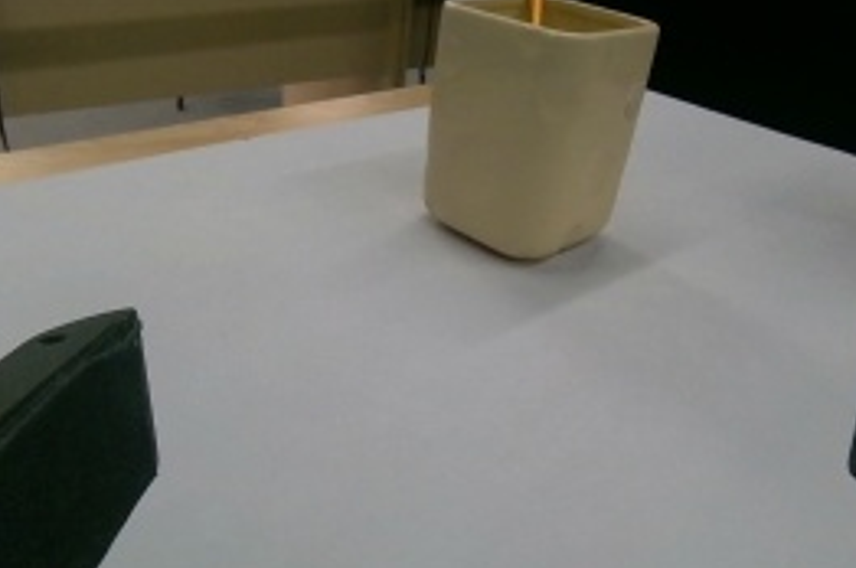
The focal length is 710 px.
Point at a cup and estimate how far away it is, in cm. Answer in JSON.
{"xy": [540, 86], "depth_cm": 30.4}
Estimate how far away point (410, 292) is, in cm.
32.6
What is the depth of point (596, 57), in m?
0.299
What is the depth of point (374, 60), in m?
1.976
